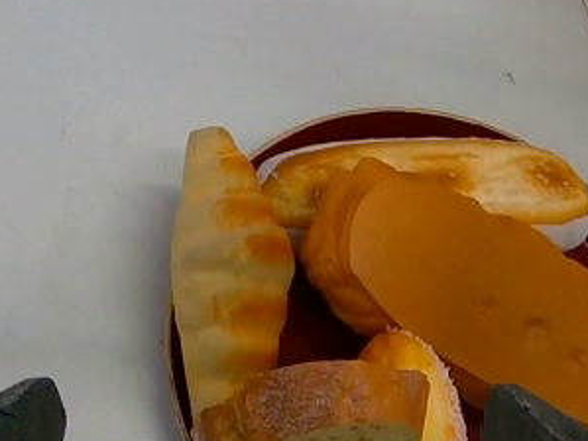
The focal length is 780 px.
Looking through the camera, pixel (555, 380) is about 15.3 inches away.
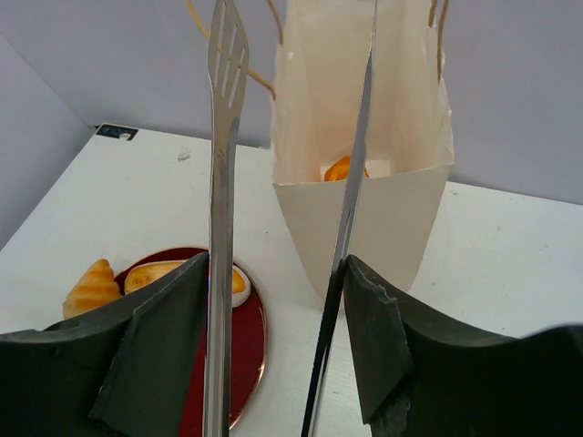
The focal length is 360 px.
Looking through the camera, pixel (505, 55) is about 15.3 inches away.
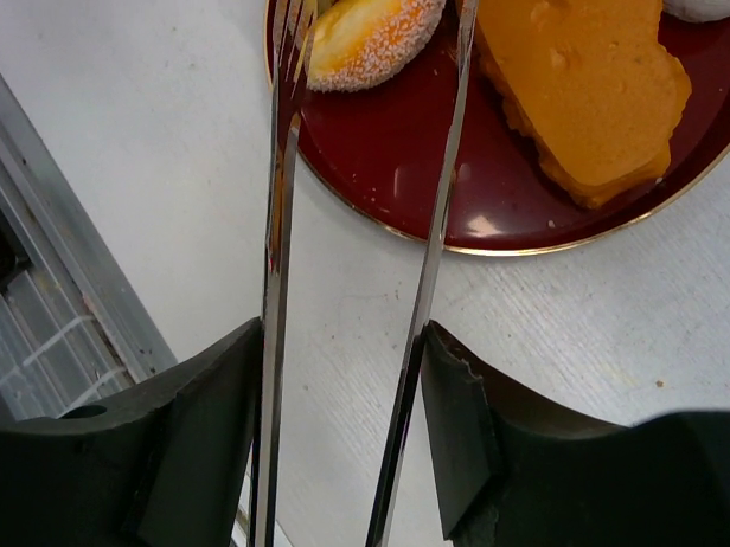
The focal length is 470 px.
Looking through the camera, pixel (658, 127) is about 9.4 inches away.
